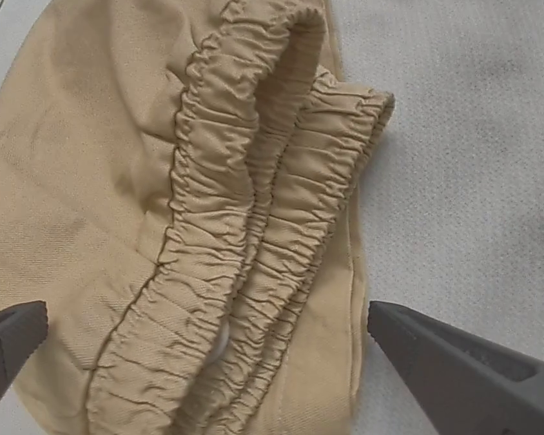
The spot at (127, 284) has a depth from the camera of 10.4 centimetres.
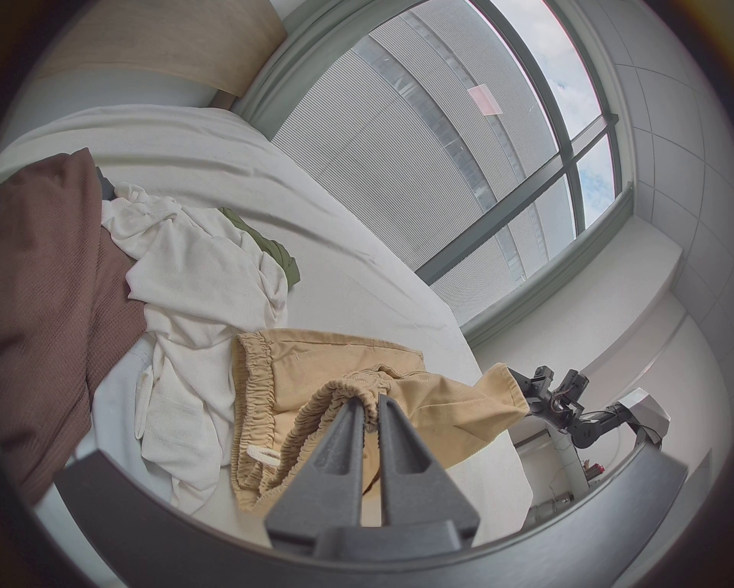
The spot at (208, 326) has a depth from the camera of 13.7 centimetres.
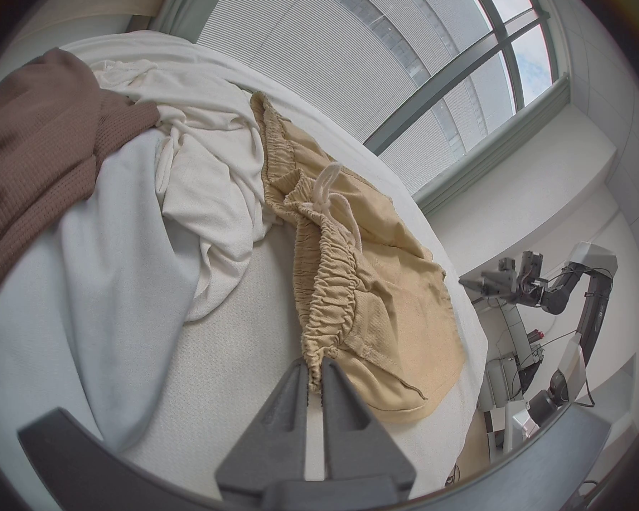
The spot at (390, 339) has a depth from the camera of 11.0 centimetres.
